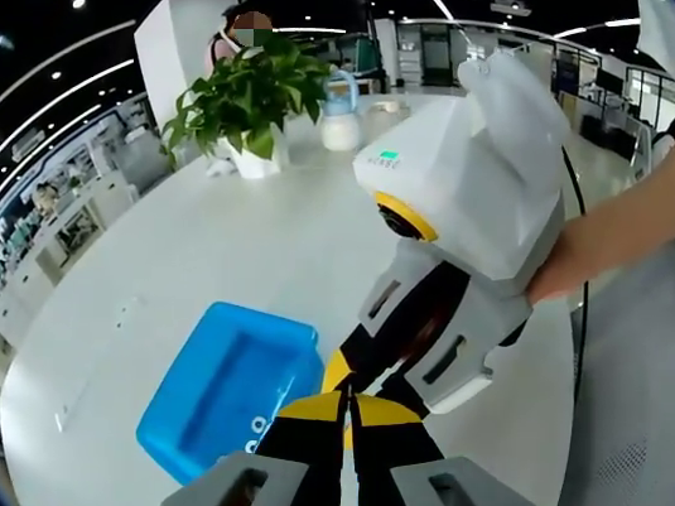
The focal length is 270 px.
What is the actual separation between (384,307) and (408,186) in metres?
0.085

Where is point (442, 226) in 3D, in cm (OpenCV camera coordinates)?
(3.2, -0.8, 7.8)

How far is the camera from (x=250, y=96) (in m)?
0.386

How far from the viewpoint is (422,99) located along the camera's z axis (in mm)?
1134

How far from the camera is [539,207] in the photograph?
0.067 metres

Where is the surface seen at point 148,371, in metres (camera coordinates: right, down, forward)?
(-0.243, 0.146, 0.251)

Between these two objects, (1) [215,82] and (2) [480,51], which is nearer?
(1) [215,82]

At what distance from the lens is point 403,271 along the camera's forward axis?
14.4 centimetres

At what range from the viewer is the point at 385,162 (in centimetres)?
8.3

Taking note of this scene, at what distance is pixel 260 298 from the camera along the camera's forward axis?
1.039 feet

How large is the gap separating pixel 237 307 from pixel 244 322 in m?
0.020

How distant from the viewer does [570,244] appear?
0.281 feet

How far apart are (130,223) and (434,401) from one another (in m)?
0.869

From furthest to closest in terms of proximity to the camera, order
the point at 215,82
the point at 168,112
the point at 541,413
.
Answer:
the point at 168,112 → the point at 215,82 → the point at 541,413

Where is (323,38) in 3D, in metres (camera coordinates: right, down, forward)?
(-0.386, -4.851, 4.586)

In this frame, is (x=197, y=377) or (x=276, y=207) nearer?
(x=197, y=377)

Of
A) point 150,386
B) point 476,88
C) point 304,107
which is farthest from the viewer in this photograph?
point 304,107

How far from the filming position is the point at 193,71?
6.728 feet

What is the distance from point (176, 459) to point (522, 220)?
0.281 m

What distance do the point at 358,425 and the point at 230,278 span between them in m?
0.319

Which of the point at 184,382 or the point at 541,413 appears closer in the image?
the point at 541,413

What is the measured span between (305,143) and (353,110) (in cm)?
22.8

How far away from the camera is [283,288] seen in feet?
1.057
